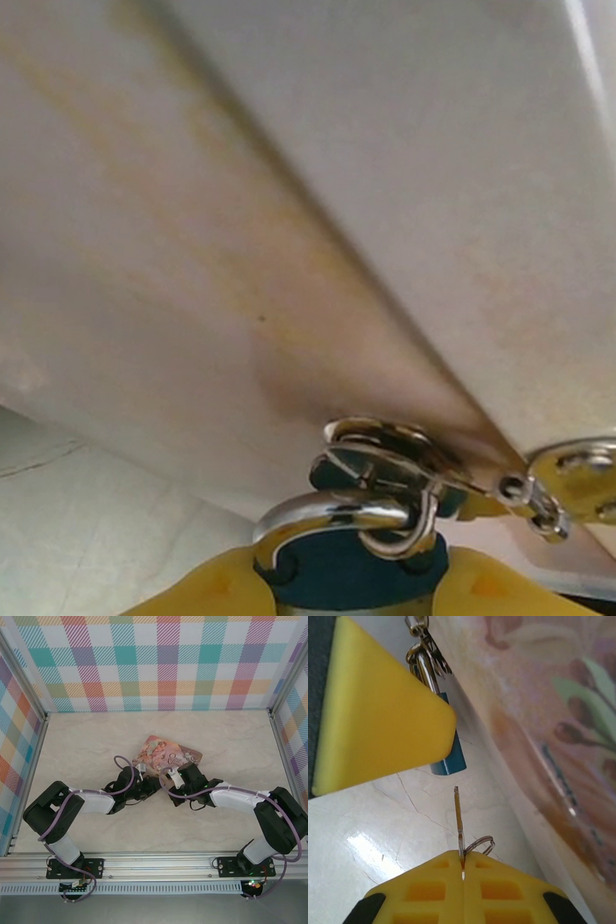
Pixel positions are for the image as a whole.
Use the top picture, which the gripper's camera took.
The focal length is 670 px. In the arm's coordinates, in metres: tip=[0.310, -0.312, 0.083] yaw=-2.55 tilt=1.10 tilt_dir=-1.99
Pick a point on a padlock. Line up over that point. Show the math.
Padlock: pixel (348, 586)
Where the gripper would land: (76, 538)
Error right in the image ~ -0.009 m (measured parallel to the ground, though from here the point appears right of the landing spot)
Error up in the image ~ 0.004 m
Image right, in the arm's axes = (cos(yaw), sin(yaw)) = (cos(-2.55), sin(-2.55)) = (-0.830, -0.558)
Image up, in the arm's axes = (-sin(yaw), cos(yaw)) = (0.558, -0.830)
Move = error right * image right + error up * image up = -0.009 * (-0.830, -0.558) + 0.004 * (0.558, -0.830) = (0.010, 0.002) m
Target = tip + move = (0.310, -0.312) + (0.010, 0.002) = (0.320, -0.310) m
Distance to move = sqrt(0.010**2 + 0.002**2) = 0.010 m
Lined up before moving (within 0.02 m)? 0.010 < 0.02, so yes
